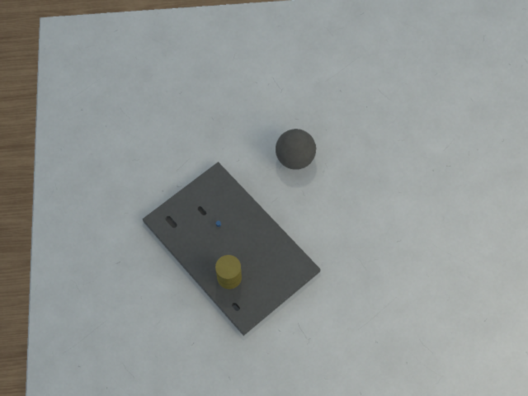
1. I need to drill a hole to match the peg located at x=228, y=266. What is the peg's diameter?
about 3.2 cm
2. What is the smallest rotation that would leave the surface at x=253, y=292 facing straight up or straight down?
about 0°
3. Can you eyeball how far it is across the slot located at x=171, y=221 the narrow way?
about 0.8 cm
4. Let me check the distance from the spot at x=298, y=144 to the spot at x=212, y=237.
about 17.1 cm
